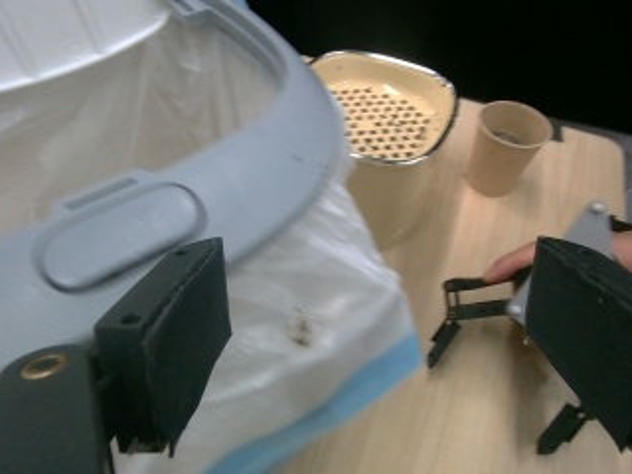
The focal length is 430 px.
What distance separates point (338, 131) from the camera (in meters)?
0.15

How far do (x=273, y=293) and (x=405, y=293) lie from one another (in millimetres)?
276

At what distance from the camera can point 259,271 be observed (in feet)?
0.43

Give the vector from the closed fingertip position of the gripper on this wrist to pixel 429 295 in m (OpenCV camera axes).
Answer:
(0.090, 0.046, 0.278)

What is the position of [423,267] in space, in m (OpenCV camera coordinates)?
(0.104, 0.030, 0.409)

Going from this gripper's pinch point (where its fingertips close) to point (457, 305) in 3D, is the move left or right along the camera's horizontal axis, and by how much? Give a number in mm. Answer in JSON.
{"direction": "right", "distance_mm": 95}

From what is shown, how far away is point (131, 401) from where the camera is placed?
0.07m

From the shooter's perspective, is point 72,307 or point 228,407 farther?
point 228,407

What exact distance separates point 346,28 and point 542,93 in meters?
0.66

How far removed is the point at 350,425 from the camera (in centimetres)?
32.1

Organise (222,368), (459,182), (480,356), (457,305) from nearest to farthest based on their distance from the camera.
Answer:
(222,368)
(457,305)
(480,356)
(459,182)

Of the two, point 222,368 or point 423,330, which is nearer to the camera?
point 222,368

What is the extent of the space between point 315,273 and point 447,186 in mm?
377

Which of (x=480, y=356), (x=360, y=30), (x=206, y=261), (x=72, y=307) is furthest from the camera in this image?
(x=360, y=30)

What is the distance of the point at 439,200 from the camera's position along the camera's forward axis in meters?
0.47

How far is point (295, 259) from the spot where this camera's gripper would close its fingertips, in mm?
31

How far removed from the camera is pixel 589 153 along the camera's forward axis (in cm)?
52.1

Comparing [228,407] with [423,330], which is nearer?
[228,407]

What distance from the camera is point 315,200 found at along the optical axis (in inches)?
5.26

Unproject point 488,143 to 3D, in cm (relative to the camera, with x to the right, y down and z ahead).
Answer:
(17.3, -9.4, 42.1)

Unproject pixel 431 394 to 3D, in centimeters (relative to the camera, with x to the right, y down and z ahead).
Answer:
(9.2, 12.5, 33.5)

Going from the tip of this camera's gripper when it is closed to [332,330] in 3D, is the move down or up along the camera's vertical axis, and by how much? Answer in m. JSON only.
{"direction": "down", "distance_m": 0.023}

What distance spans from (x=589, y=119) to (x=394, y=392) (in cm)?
142.6

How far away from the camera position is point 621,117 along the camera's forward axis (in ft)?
4.38

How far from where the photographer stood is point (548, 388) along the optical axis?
33.9 cm

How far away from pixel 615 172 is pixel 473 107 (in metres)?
0.19

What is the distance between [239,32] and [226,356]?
14.9 centimetres
